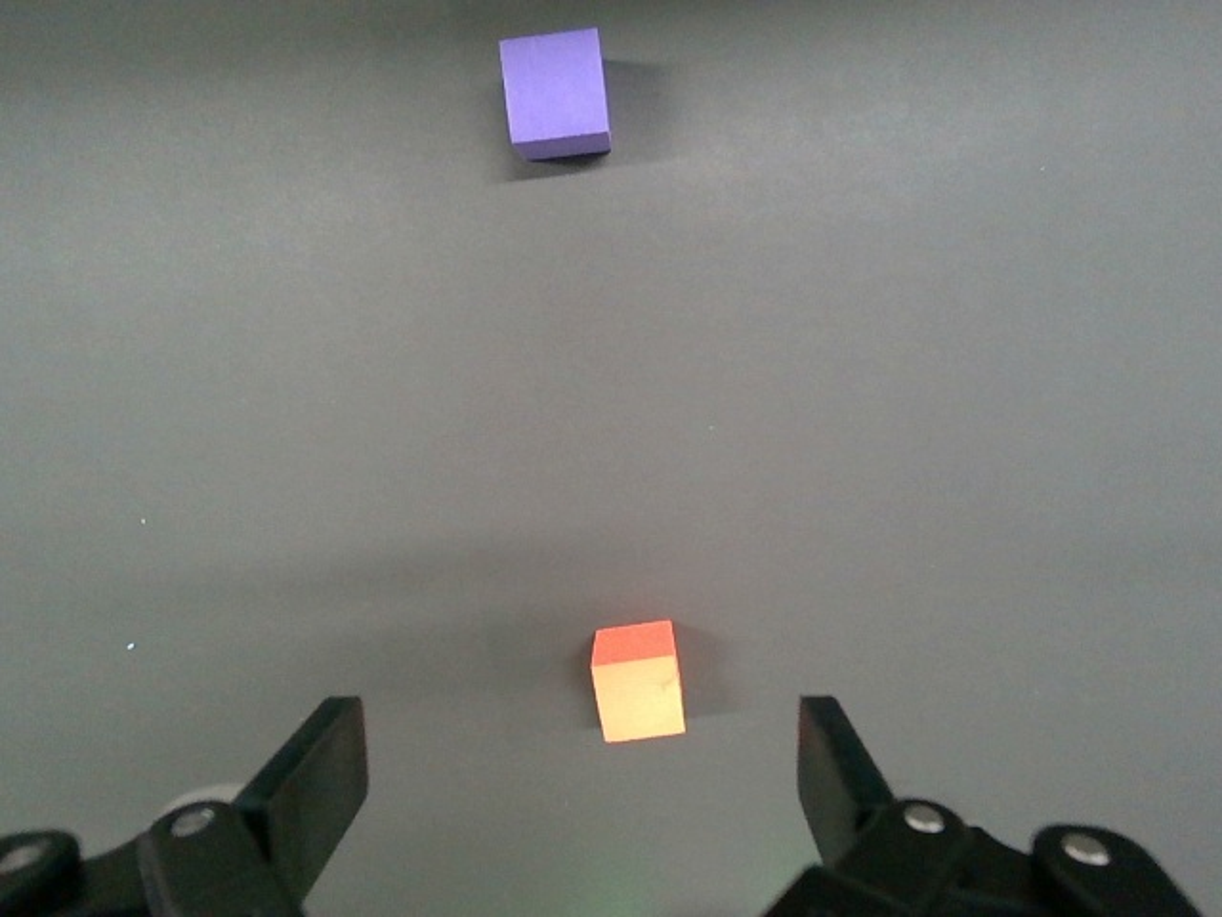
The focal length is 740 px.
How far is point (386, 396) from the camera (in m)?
0.558
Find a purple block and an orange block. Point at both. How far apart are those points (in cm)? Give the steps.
Purple block: at (556, 92), depth ~ 45.7 cm
Orange block: at (636, 681), depth ~ 54.0 cm
Difference across the image ~ 39.3 cm
Depth difference = 54.0 - 45.7 = 8.3 cm
Straight-line distance = sqrt(difference across the image**2 + depth difference**2) = sqrt(39.3**2 + 8.3**2) = 40.2 cm
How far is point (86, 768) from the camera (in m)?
0.637
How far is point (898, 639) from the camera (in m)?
0.586
